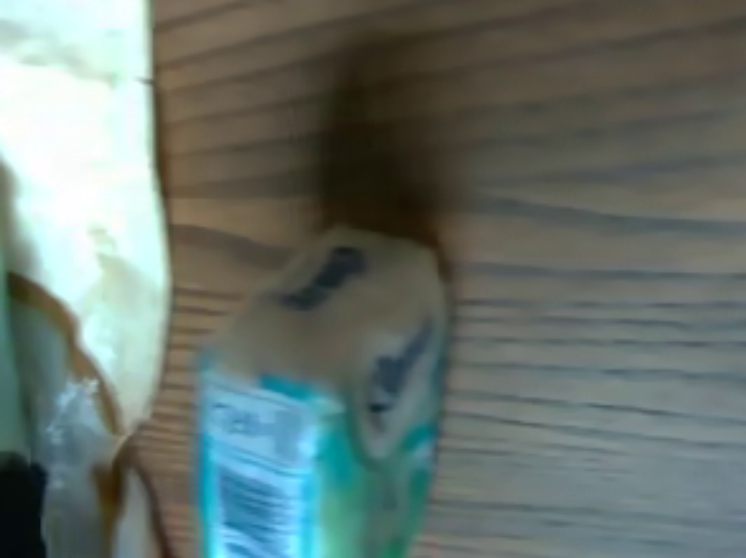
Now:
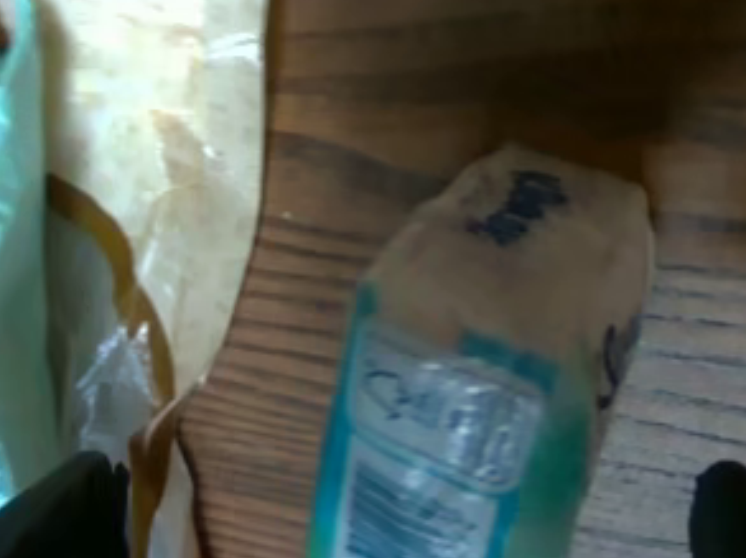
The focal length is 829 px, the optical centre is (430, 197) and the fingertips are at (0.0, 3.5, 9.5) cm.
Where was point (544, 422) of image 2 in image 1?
[318, 427]
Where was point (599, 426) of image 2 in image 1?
[390, 423]
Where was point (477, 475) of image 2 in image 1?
[285, 464]
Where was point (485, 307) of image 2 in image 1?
[277, 356]
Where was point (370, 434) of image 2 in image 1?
[220, 446]
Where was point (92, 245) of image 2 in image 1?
[47, 322]
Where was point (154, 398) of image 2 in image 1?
[107, 434]
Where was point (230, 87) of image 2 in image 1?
[135, 200]
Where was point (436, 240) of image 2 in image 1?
[256, 311]
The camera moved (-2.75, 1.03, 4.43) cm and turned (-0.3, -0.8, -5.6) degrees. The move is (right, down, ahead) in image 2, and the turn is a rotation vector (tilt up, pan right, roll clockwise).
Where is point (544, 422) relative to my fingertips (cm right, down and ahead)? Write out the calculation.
In image 1: (318, 427)
Lens distortion: small
Corrected for the turn = (318, 427) rotated by (0.3, 0.8, 5.6) degrees = (308, 410)
Disparity in x = 308 − 544 = -236 px
Pixels from centre = 308 − 430 = -122 px
Depth = (focal length × move right − pixels from centre × move ahead) / disparity = (829 × (-2.75) − (-122) × 4.43) / (-236) = (-2279.75 − (-540.46)) / (-236) = -1739.29 / (-236) = 7.4 cm
Right of the camera = (x − centre x) × depth / focal length = (544 − 430) × 7.4 / 829 = 1.0 cm
Down from the camera = (y − centre y) × depth / focal length = (422 − 197) × 7.4 / 829 = 2.0 cm
From the fingertips = (right, down, depth) − fingertips = (1.0, 2.0, 7.4) − (0.0, 3.5, 9.5) = (1.0, -1.5, -2.1) cm
Would closing now pinch that exact spot? no
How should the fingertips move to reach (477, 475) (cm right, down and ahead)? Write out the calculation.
In image 1: (285, 464)
Lens distortion: small
Corrected for the turn = (285, 464) rotated by (0.3, 0.8, 5.6) degrees = (272, 444)
Disparity in x = 272 − 477 = -205 px
Pixels from centre = 272 − 430 = -158 px
Depth = (focal length × move right − pixels from centre × move ahead) / disparity = (829 × (-2.75) − (-158) × 4.43) / (-205) = (-2279.75 − (-699.94)) / (-205) = -1579.81 / (-205) = 7.7 cm
Right of the camera = (x − centre x) × depth / focal length = (477 − 430) × 7.7 / 829 = 0.4 cm
Down from the camera = (y − centre y) × depth / focal length = (475 − 197) × 7.7 / 829 = 2.6 cm
From the fingertips = (right, down, depth) − fingertips = (0.4, 2.6, 7.7) − (0.0, 3.5, 9.5) = (0.4, -0.9, -1.8) cm
Would closing now pinch that exact spot? maybe
